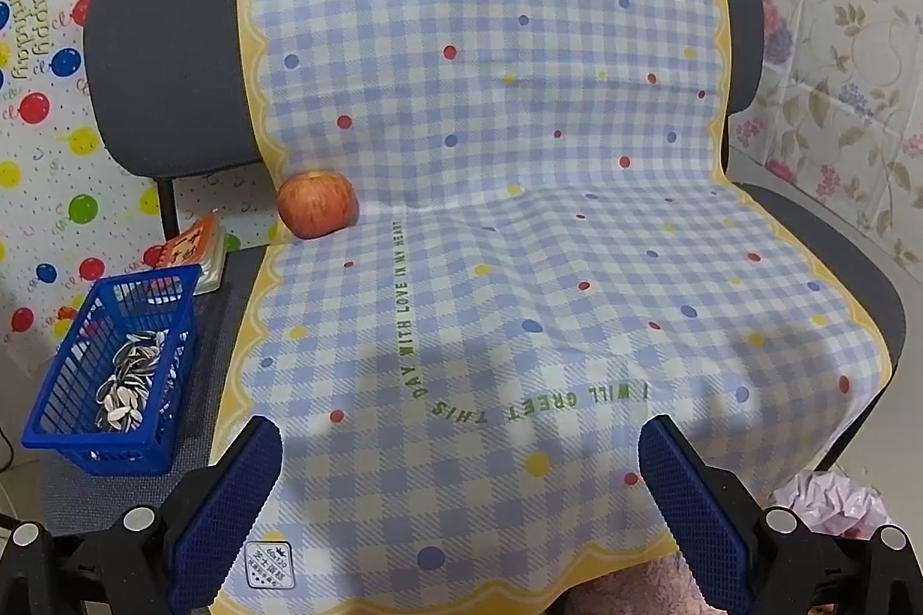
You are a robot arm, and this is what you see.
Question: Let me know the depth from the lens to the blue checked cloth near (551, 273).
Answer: approximately 37.8 centimeters

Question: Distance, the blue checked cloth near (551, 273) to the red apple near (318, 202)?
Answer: approximately 23.5 centimeters

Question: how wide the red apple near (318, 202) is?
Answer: approximately 7.9 centimeters

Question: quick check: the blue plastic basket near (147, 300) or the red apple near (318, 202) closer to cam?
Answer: the blue plastic basket

